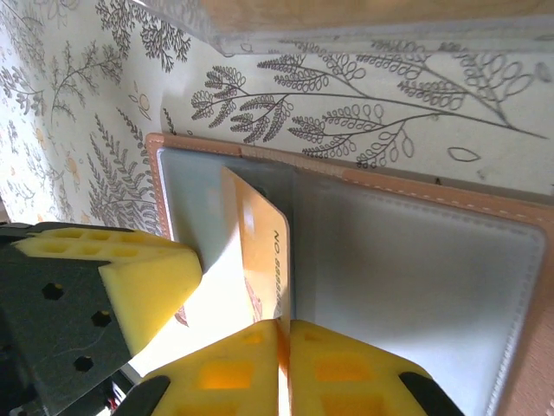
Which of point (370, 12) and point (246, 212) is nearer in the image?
point (370, 12)

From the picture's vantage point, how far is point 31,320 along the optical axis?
107 mm

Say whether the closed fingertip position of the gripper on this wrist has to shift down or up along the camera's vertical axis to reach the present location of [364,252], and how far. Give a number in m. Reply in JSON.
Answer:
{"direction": "up", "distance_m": 0.023}

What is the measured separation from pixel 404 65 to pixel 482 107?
0.064 feet

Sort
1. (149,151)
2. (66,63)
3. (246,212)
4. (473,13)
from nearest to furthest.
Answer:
(473,13) → (246,212) → (149,151) → (66,63)

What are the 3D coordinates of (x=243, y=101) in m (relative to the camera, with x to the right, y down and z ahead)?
(-0.012, -0.036, 0.114)

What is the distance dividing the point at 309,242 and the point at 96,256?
0.075m

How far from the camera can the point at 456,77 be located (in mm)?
71

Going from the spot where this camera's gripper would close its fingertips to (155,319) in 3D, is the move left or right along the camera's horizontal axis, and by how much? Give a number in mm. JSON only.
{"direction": "left", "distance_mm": 47}

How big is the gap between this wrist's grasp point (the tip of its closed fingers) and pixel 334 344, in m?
0.022

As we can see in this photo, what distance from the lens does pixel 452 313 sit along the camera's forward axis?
0.268ft

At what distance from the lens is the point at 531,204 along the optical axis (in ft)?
0.227

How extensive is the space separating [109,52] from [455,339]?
180mm

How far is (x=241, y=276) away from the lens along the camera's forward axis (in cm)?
12.9

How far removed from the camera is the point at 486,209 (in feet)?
0.242

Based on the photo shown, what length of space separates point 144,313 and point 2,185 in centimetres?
46.3

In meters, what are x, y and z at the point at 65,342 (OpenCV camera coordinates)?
(-0.072, 0.045, 0.112)

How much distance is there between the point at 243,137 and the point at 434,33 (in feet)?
0.221

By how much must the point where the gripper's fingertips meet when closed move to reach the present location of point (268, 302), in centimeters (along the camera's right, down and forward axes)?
(-0.4, -0.7, 0.8)

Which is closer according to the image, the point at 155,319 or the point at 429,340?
the point at 429,340

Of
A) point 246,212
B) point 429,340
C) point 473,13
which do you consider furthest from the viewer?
point 246,212

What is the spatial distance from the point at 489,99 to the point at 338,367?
0.210ft

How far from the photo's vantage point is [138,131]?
0.165 meters

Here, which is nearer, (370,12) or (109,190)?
(370,12)

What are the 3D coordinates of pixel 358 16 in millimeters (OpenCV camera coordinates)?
(19, -45, 79)

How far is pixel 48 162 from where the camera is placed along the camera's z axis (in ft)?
0.911

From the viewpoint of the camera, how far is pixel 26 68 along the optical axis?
23.9 cm
